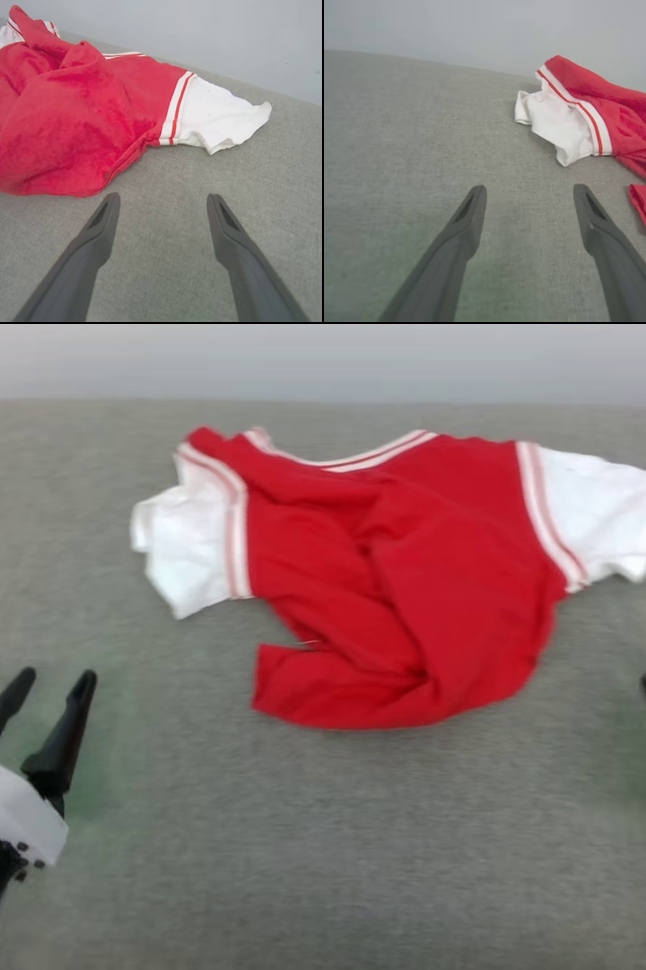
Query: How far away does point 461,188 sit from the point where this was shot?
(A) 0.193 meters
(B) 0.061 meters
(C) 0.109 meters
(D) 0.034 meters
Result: (A) 0.193 meters
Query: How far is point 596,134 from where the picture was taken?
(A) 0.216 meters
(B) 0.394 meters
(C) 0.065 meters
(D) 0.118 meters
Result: (A) 0.216 meters
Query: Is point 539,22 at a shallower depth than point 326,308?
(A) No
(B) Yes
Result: (A) No
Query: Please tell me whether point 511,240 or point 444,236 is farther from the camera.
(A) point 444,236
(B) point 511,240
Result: (B) point 511,240
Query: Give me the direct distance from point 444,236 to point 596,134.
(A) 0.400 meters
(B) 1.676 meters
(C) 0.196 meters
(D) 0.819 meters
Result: (C) 0.196 meters
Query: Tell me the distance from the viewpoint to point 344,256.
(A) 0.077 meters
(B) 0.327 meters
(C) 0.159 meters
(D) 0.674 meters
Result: (C) 0.159 meters
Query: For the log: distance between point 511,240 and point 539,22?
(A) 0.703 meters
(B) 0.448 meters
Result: (B) 0.448 meters
